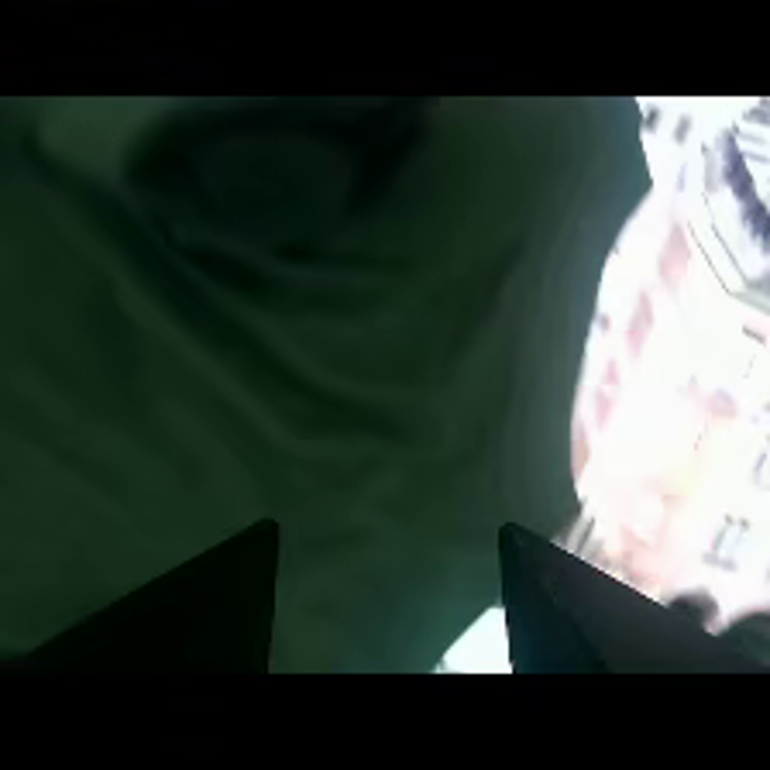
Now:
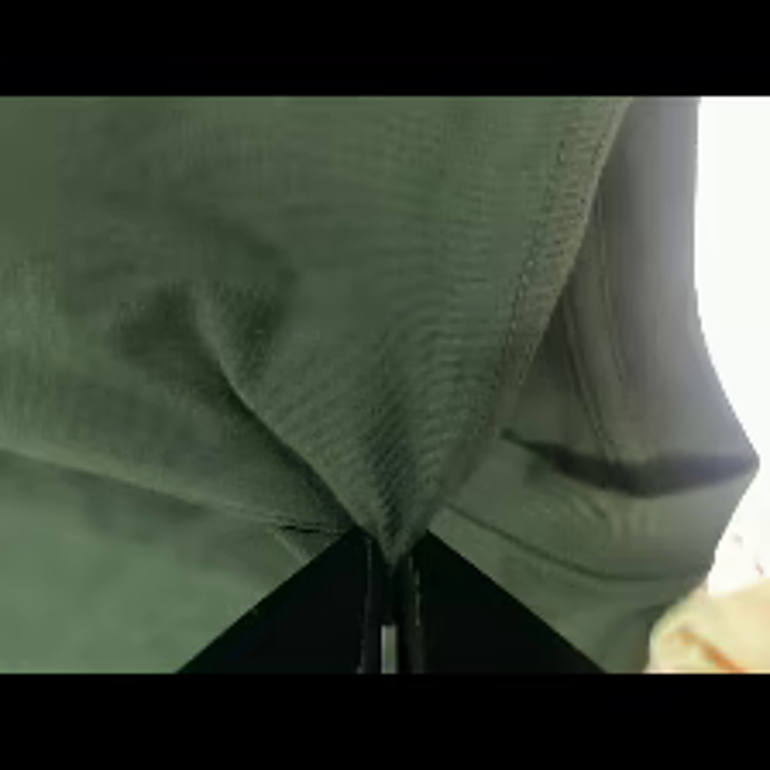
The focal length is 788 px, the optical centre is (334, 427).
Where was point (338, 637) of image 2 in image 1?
on the gripper
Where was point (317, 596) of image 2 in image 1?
on the gripper
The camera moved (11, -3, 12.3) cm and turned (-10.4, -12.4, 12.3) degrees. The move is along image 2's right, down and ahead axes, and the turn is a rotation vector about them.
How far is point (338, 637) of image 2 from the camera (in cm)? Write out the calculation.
In image 1: it moves with the camera, so can't triangulate
Depth ~ 11.0 cm
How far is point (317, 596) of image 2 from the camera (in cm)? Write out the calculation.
In image 1: it moves with the camera, so can't triangulate
Depth ~ 12.2 cm
